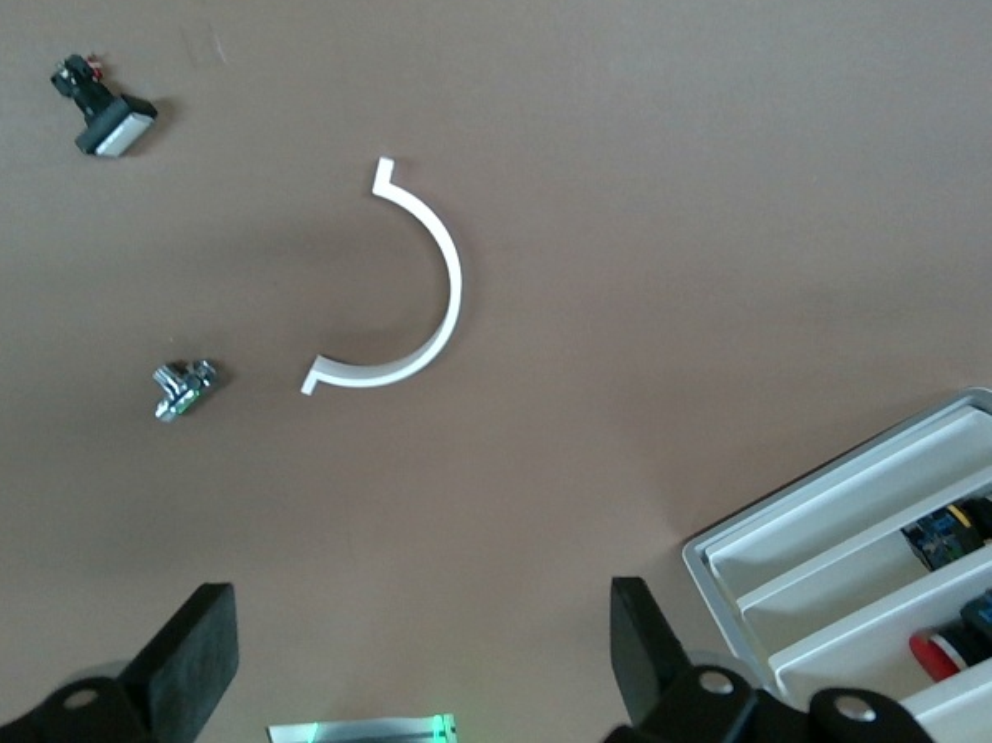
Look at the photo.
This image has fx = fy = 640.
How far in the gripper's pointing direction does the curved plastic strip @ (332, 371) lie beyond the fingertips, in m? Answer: 0.351 m
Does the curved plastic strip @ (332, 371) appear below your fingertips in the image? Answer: No
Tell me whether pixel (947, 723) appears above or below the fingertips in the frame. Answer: Below
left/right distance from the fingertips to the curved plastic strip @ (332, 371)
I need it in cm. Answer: Left: 9.8 cm
